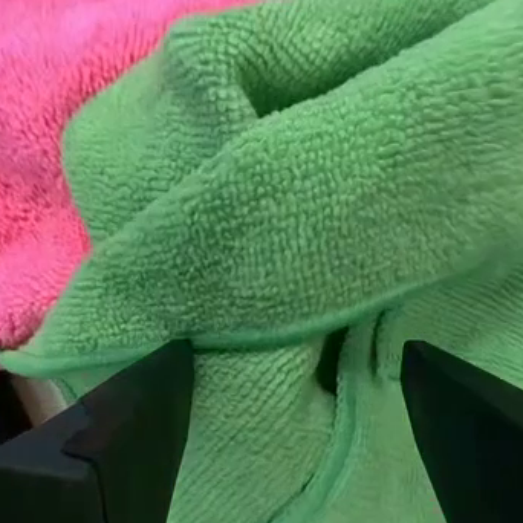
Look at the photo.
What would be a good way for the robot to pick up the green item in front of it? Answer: Pinch a raised fold firmly between the jaws and lift slowly so it doesn't slip or snag.
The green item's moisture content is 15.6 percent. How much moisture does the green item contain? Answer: The green item's moisture content is 15.6 percent.
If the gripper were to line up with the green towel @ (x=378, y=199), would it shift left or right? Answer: Right
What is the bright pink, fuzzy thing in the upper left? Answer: It looks like a pink terry or microfiber cloth.
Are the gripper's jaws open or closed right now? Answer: Open
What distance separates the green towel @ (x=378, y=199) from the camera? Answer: Approx. 10.3cm
